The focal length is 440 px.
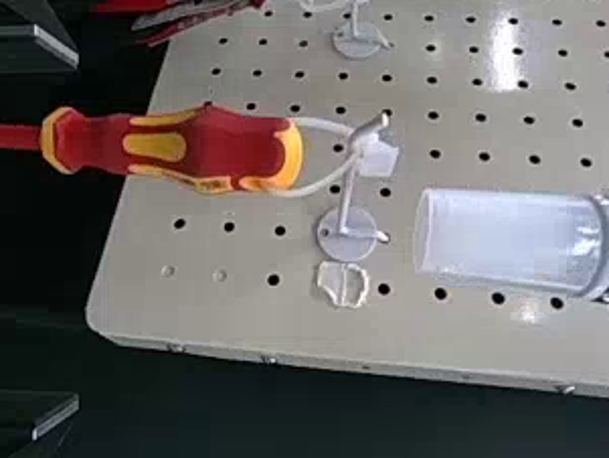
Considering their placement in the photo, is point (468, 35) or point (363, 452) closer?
point (363, 452)

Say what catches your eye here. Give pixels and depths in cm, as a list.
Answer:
- pegboard [480,138]: 27.1 cm

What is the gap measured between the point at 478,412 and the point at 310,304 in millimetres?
103

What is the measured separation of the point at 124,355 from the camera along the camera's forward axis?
0.244 m

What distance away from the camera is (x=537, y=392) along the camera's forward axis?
0.761ft

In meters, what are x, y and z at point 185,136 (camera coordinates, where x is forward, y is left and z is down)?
(0.156, 0.043, -0.033)

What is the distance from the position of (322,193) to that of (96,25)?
0.173 m

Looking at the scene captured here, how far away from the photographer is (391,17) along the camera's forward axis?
31.9 centimetres

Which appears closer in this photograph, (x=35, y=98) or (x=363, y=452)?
(x=363, y=452)

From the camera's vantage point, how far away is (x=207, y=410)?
233 mm

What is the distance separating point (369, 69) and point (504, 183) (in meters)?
0.116

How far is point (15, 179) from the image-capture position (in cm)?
29.2

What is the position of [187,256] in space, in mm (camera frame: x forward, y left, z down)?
(243, 66, 15)

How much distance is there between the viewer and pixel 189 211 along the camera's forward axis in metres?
0.254

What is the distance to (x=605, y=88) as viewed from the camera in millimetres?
285

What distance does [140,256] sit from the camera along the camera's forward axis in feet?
0.797

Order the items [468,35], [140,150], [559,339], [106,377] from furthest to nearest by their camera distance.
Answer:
1. [468,35]
2. [106,377]
3. [559,339]
4. [140,150]

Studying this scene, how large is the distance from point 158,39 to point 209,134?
0.151m
